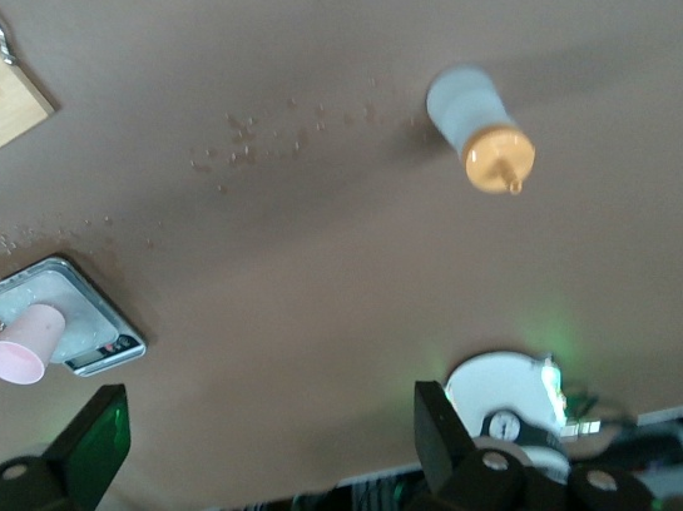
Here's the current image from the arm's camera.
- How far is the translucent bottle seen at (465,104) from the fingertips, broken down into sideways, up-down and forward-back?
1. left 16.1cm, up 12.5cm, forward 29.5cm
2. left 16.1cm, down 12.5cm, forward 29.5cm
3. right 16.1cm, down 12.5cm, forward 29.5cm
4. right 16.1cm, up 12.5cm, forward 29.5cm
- 4.
